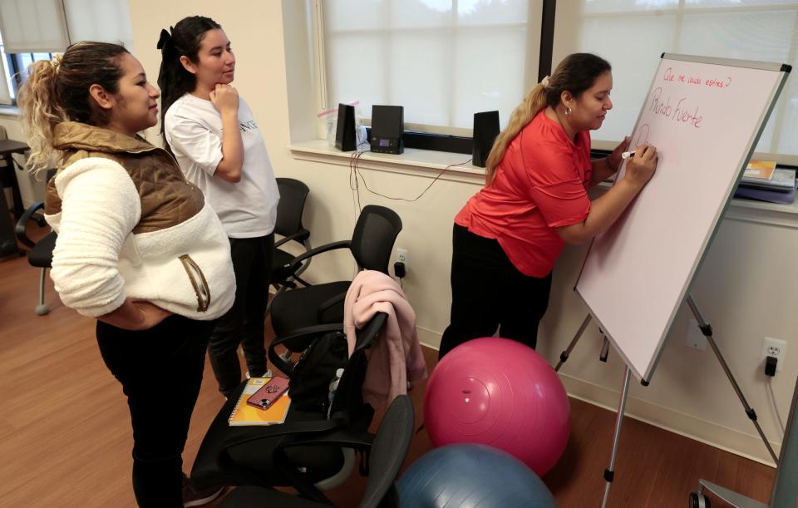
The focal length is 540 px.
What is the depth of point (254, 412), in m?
1.62
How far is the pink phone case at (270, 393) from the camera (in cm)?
169.5
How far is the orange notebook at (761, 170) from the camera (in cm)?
184.4
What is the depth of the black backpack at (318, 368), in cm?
169.8
